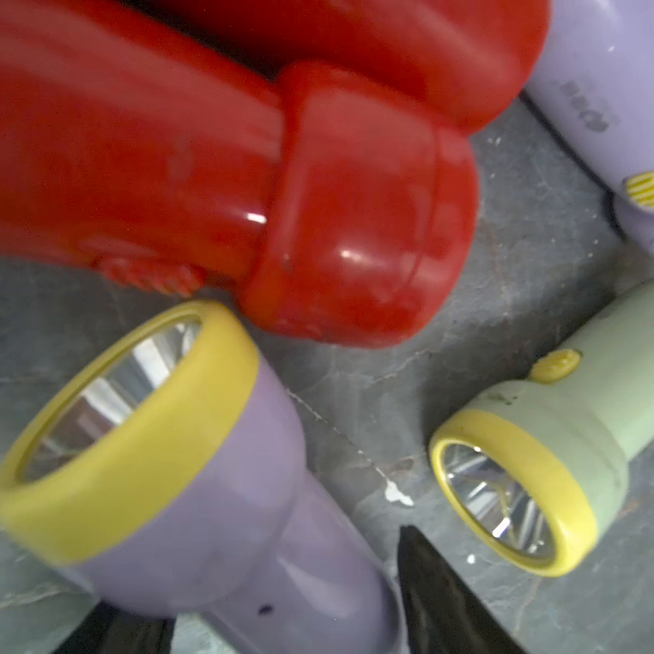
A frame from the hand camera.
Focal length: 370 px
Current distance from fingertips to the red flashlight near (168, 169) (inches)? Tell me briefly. 3.4 inches, roughly.
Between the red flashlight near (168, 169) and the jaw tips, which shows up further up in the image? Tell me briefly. In the image, the red flashlight near (168, 169) appears further up.
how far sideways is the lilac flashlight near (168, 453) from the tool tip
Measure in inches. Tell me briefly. 0.6 inches to the left, approximately.
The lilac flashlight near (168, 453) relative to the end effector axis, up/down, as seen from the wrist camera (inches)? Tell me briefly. Move 2.1 inches up.
